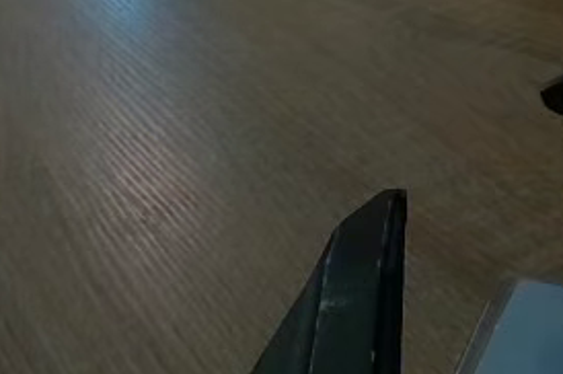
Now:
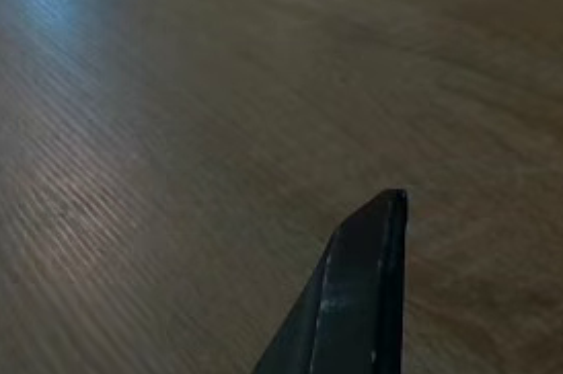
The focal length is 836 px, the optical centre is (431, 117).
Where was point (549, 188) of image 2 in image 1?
out of view
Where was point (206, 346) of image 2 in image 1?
hidden
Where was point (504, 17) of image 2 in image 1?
out of view
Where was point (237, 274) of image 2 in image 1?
hidden
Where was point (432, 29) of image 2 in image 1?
[513, 20]
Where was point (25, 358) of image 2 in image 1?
out of view
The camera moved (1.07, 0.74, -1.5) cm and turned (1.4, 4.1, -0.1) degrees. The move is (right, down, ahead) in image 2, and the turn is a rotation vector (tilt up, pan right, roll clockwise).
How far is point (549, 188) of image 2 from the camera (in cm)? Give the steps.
Match in image 1: out of view, so can't triangulate
Depth by eye ≈ 29.1 cm
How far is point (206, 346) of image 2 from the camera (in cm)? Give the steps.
Match in image 1: hidden, so can't triangulate
Depth by eye ≈ 22.1 cm
